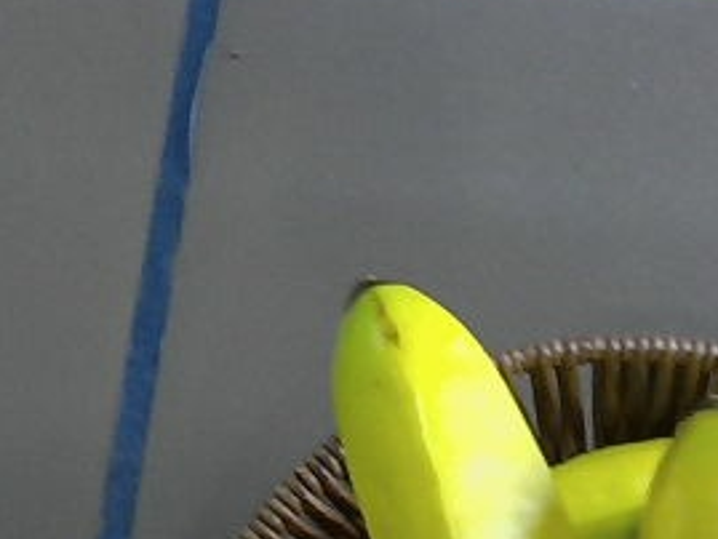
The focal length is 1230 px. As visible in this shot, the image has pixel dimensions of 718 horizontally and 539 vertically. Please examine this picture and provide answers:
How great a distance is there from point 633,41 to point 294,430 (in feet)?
0.49

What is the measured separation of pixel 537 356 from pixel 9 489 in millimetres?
156

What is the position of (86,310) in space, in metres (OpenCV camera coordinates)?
(-0.080, 0.012, 0.358)

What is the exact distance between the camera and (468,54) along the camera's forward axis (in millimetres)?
372

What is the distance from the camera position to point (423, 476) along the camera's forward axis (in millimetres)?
248

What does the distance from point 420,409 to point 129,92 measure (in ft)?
0.55

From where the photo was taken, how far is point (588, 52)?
37.0 centimetres

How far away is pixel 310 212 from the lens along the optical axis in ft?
1.19

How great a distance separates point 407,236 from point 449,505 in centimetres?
12.9

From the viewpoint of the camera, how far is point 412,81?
371 mm

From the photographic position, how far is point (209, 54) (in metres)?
0.38

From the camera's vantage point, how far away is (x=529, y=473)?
254mm

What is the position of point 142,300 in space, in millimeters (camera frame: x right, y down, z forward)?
(-63, 9, 358)

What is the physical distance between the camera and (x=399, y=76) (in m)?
0.37

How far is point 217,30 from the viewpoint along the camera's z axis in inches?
14.89

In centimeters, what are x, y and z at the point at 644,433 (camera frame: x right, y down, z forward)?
(7.1, 4.1, 31.2)

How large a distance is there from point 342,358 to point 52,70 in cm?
16.0
